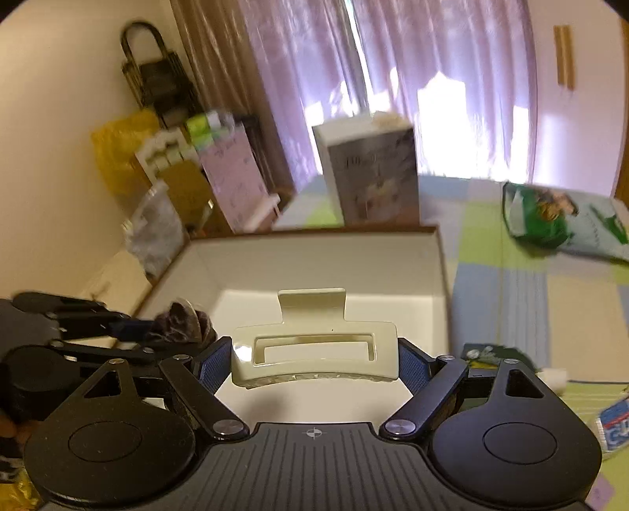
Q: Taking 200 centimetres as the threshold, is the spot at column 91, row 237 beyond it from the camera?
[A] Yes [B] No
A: [B] No
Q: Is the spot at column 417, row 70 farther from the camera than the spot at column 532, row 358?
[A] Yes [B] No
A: [A] Yes
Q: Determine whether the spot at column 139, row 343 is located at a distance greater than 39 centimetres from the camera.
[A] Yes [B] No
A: [B] No
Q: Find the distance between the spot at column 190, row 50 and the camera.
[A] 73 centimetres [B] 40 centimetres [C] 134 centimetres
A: [C] 134 centimetres
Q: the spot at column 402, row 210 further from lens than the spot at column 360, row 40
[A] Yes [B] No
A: [B] No
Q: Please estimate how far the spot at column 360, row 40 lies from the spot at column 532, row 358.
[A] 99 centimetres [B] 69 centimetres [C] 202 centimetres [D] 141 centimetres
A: [D] 141 centimetres
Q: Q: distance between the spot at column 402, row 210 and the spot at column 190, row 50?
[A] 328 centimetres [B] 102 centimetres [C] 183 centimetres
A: [C] 183 centimetres
